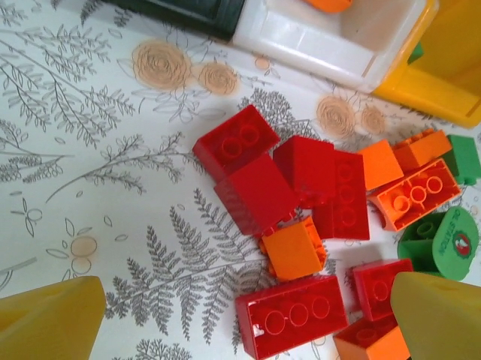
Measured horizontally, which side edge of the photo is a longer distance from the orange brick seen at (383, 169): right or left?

Left.

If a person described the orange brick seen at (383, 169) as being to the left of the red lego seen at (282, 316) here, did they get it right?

No.

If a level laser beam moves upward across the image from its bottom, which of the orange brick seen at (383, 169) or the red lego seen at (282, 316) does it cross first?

The red lego.

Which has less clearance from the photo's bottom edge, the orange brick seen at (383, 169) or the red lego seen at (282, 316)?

The red lego.

